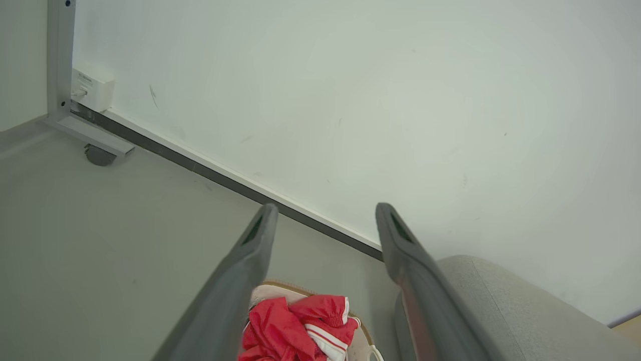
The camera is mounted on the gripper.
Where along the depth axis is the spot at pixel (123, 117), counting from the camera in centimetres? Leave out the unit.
67.8
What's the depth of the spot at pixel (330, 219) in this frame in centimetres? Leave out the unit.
86.5
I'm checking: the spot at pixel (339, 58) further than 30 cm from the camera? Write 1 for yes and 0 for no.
1
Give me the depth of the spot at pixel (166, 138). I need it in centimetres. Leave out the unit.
71.6
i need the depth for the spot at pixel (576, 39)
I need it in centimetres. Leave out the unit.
53.0
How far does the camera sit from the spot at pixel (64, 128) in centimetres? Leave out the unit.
55.5
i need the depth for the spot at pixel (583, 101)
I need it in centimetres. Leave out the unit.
60.5
